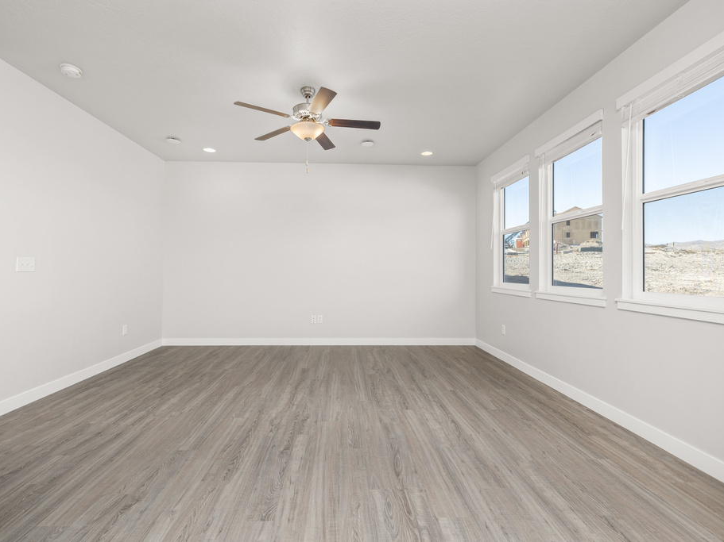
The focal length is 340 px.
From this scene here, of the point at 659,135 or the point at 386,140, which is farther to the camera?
the point at 386,140

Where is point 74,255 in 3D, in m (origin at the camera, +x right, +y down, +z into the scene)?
(-2.82, -0.16, 3.40)

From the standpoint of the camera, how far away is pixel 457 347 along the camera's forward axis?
5.02m

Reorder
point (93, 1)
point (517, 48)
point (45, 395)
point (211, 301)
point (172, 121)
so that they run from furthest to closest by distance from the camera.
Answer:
point (211, 301)
point (172, 121)
point (45, 395)
point (517, 48)
point (93, 1)

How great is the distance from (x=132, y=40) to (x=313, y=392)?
306 cm

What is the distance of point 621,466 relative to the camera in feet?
6.31

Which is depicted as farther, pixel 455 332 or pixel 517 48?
pixel 455 332

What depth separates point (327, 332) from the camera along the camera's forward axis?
5.19 meters

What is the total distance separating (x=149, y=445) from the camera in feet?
7.16

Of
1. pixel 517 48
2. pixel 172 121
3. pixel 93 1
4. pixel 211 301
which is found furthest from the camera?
pixel 211 301

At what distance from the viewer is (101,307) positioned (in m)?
3.79

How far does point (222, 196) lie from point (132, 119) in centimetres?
160

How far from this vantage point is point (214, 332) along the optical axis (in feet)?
16.9

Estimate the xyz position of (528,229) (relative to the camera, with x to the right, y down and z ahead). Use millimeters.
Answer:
(1906, -472, 3862)

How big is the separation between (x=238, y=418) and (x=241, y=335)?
8.95ft

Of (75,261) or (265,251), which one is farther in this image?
(265,251)

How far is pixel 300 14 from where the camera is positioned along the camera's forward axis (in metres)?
2.15

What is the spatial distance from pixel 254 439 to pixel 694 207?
10.3 feet

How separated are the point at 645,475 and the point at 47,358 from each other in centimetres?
453

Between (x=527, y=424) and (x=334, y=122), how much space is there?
2.78 m

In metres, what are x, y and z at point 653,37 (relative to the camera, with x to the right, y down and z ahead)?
(1.93, -1.54, 2.22)

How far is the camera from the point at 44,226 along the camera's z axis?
3054 mm

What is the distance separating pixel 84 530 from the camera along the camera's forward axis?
57.3 inches
